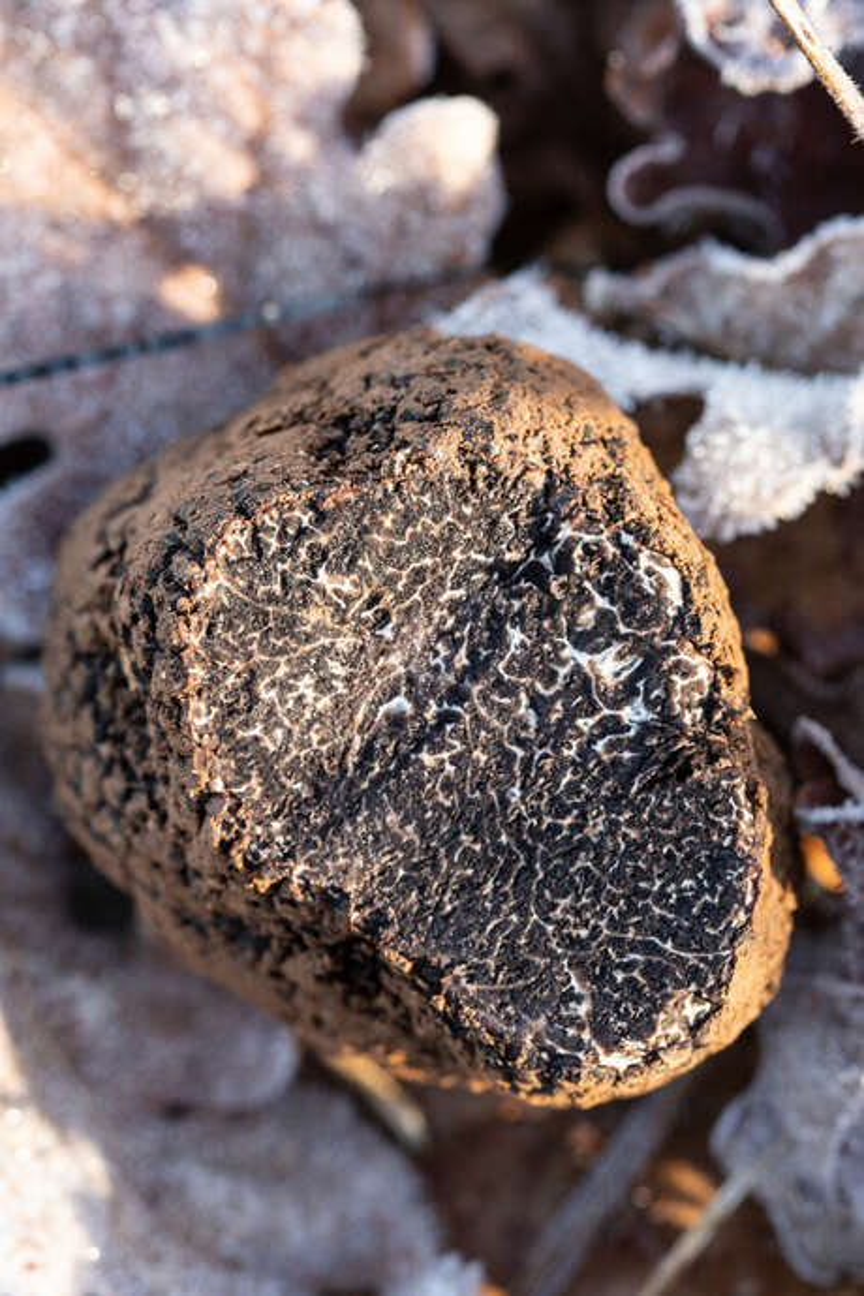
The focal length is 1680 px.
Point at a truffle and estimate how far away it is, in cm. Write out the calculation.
Location: (429, 724)
Edge pixels: (186, 442), (710, 1050)
Span in pixels = √((710 - 186)² + (1050 - 442)²) = 803 px
Actual span ≈ 5.5 cm
Distance from the camera = focal length × actual span / span in pixels = 1680 × 5.5 / 803 = 11.5 cm
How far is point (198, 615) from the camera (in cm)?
11.3
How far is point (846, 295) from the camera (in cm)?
13.5
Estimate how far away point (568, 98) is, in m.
0.164
